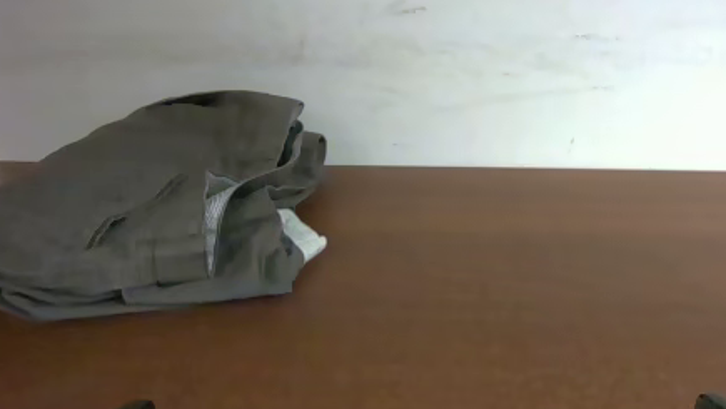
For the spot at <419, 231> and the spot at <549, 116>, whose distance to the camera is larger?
The spot at <549, 116>.

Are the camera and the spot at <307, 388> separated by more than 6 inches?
Yes.

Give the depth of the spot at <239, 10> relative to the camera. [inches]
23.0 inches.

